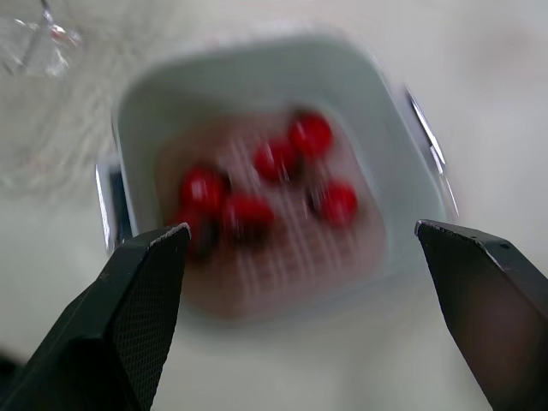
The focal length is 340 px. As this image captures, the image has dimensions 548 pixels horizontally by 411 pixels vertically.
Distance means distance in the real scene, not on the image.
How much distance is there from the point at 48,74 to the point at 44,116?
38 mm

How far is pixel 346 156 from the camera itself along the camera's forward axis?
222mm

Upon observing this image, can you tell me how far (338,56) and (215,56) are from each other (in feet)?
0.222

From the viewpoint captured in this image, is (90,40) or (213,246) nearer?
(213,246)

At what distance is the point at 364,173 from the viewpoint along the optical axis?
218 millimetres

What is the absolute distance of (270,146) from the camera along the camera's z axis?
20.3 centimetres

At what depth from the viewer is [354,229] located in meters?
0.207

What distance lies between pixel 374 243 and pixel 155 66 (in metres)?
0.156

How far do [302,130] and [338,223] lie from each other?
6.0 centimetres

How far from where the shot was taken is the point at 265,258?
0.198m

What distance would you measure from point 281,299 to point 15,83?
24.8 centimetres

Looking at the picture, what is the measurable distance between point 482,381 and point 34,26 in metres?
0.351

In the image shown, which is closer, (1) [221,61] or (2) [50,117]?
(1) [221,61]

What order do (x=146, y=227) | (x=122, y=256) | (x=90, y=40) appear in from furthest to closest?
(x=90, y=40) → (x=146, y=227) → (x=122, y=256)

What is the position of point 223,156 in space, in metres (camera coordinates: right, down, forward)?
(-0.034, -0.032, 0.217)

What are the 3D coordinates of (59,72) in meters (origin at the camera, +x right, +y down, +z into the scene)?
(-0.163, -0.101, 0.251)

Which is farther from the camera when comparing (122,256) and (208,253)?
(208,253)

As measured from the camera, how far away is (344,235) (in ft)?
0.675

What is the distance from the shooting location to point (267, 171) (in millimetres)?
203

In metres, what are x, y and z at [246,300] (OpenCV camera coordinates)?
(-0.016, 0.053, 0.190)

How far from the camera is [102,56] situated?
25.7cm

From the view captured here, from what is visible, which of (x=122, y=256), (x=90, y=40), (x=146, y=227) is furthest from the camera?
(x=90, y=40)

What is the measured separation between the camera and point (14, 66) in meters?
0.250
